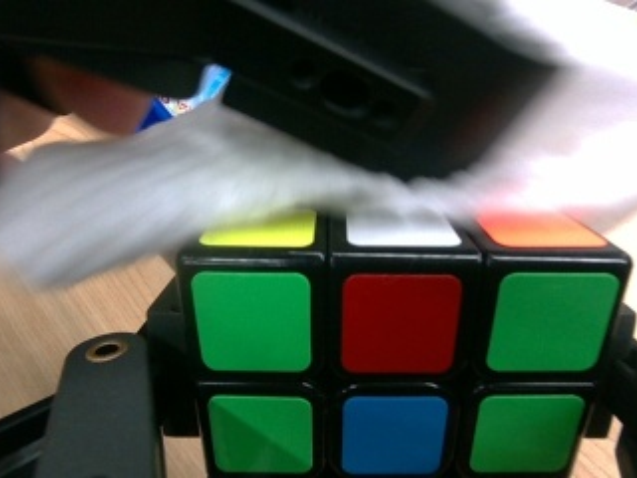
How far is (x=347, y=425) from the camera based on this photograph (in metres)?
0.062

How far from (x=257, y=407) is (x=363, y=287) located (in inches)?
0.94

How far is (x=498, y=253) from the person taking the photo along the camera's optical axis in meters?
0.051

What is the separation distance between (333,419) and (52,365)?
142 millimetres

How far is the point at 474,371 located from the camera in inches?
2.24

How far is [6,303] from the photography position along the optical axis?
178 millimetres

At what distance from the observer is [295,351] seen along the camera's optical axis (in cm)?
5.6

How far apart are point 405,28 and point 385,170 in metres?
0.022

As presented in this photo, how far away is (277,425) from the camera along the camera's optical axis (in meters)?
0.062

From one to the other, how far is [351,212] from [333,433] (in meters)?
0.032

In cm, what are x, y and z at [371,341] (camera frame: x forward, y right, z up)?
(5.5, 0.7, -1.3)

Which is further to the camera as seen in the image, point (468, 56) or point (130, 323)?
point (130, 323)

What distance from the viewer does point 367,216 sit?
2.41 inches

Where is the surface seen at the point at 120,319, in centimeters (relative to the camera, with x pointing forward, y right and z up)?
(17.4, -7.8, -3.2)

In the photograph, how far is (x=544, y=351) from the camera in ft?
0.180

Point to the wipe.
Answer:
(160,188)

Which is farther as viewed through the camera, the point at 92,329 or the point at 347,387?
the point at 92,329

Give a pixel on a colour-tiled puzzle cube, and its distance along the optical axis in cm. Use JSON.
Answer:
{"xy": [401, 323], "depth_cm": 5.4}

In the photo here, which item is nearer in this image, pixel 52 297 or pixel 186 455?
pixel 186 455
